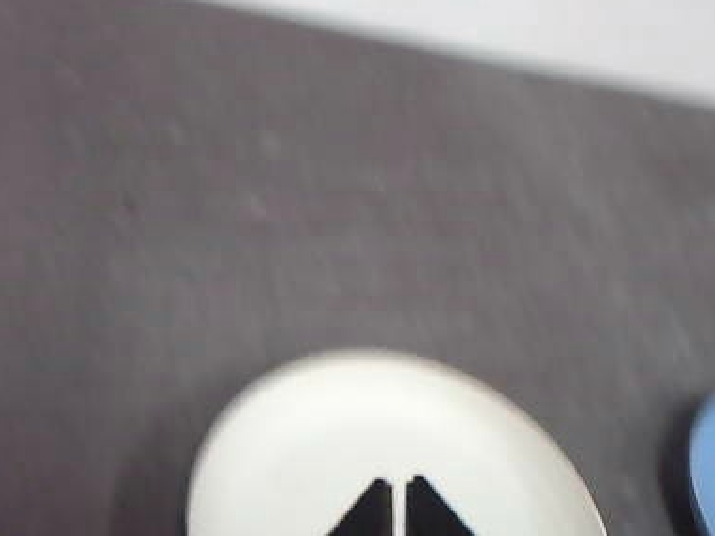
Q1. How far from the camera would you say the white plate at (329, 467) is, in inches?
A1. about 16.6 inches

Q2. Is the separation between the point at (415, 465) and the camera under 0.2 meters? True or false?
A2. false

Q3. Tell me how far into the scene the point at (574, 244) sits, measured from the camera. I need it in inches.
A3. about 24.8 inches

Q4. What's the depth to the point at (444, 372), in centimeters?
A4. about 46.2 centimeters

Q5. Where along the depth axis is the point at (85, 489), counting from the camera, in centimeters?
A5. about 37.8 centimeters

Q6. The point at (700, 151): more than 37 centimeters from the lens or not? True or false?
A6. true

